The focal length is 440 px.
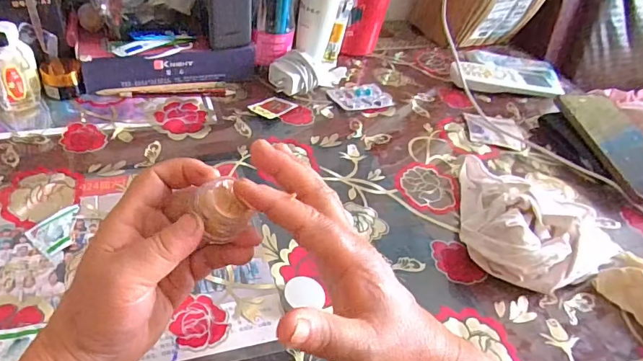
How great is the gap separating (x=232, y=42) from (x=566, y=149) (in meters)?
0.44

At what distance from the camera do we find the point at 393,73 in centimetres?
66.6

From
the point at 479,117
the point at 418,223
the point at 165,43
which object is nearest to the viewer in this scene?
the point at 418,223

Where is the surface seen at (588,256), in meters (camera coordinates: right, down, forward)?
(0.235, 0.069, 0.436)

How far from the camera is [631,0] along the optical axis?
2.602 ft

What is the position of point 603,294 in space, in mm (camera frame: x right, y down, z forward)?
(250, 104, 439)

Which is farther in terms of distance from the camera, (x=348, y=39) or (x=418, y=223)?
(x=348, y=39)

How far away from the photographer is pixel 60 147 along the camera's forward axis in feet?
1.40

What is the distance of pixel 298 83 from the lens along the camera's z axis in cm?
55.4

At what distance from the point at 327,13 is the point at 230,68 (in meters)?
0.14

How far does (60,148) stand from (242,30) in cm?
25.4

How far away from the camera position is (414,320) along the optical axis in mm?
243

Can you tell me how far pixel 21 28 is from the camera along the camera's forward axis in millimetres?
441

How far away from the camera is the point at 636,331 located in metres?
0.42

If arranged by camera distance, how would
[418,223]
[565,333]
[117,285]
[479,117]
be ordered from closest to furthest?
[117,285], [565,333], [418,223], [479,117]

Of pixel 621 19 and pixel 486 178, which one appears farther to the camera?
pixel 621 19

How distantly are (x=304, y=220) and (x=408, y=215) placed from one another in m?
0.25

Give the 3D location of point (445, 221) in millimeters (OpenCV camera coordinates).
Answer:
(122, 42, 469)

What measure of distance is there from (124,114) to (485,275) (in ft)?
1.35

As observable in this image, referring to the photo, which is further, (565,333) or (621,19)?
(621,19)

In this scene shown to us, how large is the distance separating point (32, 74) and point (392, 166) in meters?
0.42

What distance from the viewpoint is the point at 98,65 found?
48.2 centimetres

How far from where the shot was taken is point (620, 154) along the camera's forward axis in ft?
1.87
